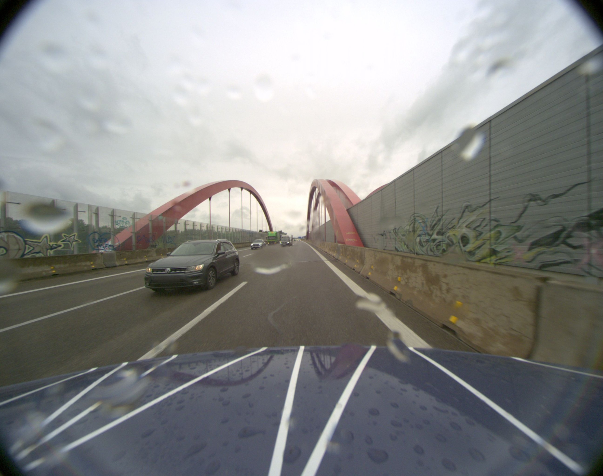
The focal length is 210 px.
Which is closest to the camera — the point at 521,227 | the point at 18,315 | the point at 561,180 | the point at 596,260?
the point at 596,260

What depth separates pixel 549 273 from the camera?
173 inches

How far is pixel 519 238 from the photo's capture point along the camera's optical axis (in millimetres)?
5032

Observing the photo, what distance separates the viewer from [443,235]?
7731mm

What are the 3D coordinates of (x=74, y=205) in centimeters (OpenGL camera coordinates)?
(-1403, 217, -1299)

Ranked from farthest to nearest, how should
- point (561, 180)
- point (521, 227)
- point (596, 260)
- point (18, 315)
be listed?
point (18, 315) → point (521, 227) → point (561, 180) → point (596, 260)

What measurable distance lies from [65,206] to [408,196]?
19155 millimetres

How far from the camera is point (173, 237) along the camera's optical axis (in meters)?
22.8

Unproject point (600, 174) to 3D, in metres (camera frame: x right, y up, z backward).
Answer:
(5.11, 1.13, -3.63)

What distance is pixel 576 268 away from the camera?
3.95 m

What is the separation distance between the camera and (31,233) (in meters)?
11.0

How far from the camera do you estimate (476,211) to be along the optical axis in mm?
6267

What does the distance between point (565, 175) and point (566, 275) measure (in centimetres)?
193

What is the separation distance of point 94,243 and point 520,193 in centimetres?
2112

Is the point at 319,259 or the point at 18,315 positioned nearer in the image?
the point at 18,315

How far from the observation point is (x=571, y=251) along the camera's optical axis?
404 centimetres

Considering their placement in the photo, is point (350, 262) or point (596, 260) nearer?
point (596, 260)

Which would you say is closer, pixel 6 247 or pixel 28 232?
pixel 6 247

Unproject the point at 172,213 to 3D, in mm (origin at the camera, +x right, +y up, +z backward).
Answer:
(-14589, 2968, -23816)

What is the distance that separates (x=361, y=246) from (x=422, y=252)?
7.37 metres

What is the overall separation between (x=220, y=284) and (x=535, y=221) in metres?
9.34

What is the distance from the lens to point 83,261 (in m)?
12.3

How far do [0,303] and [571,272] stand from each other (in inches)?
570
